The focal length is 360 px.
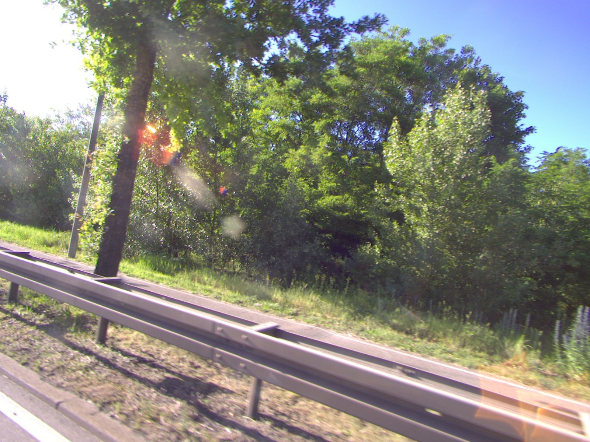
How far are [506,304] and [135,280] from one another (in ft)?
32.3

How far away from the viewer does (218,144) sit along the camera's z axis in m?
11.4

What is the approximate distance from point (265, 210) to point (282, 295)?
3.12 meters

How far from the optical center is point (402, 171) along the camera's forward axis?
37.4ft

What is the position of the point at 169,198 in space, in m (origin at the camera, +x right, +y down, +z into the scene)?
(-4.83, -0.81, 13.68)

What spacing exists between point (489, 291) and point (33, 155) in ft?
68.8

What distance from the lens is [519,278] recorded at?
36.0 ft

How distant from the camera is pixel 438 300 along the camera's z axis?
36.1ft

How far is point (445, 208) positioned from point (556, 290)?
3942 mm

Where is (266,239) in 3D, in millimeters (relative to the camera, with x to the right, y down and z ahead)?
(-938, 590, 11760)

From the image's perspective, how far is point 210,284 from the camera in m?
9.42

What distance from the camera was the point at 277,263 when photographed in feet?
34.0

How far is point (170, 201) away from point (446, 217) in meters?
8.11

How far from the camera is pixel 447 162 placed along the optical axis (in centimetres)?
962

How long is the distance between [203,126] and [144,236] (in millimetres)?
8698

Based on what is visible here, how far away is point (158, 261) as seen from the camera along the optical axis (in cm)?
1070

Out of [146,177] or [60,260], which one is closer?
[60,260]

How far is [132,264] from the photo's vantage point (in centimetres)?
1106

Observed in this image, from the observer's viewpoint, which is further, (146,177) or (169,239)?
(169,239)

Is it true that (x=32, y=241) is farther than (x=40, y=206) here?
No

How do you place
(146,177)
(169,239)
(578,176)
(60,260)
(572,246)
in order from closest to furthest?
1. (572,246)
2. (60,260)
3. (146,177)
4. (169,239)
5. (578,176)

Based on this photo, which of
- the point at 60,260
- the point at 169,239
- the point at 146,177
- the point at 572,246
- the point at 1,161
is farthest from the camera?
the point at 1,161

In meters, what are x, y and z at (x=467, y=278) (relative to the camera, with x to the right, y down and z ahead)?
(4.61, 1.49, 10.01)
